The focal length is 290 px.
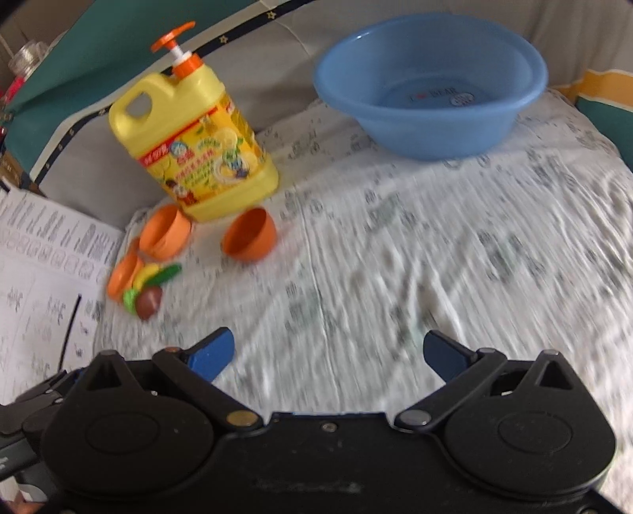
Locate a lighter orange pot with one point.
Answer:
[165, 232]

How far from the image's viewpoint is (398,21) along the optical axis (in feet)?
1.01

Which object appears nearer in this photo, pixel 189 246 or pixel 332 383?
pixel 332 383

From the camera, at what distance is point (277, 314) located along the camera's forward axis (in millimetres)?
282

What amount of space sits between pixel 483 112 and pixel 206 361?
255mm

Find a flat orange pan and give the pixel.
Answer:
[124, 276]

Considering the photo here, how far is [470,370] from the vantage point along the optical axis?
0.244 ft

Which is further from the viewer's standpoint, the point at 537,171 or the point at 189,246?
the point at 189,246

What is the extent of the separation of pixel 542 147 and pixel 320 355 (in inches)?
13.11

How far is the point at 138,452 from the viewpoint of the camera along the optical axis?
0.04 m

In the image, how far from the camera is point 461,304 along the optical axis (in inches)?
8.58

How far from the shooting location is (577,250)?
191 millimetres

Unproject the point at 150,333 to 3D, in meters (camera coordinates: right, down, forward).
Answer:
(-0.243, 0.099, 0.341)

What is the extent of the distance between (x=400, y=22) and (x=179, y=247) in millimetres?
468

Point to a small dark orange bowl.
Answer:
(249,235)

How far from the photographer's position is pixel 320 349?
247 mm

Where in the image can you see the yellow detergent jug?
[194, 152]

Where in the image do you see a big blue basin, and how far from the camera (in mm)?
[429, 85], 364 mm

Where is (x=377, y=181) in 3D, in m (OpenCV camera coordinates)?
(0.054, -0.087, 0.310)

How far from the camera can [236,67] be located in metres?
0.38

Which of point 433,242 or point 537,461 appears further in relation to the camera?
point 433,242

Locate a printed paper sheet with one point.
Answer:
(44,276)

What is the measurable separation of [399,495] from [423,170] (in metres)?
0.31
